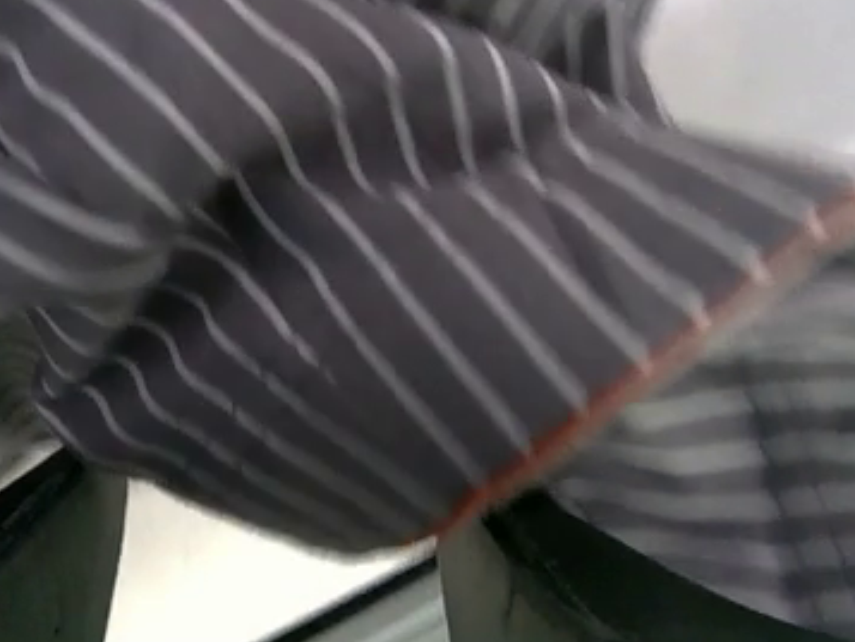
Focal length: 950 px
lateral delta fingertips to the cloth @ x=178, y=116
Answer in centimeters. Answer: 0.8 cm left
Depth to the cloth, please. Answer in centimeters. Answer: 9.1 cm
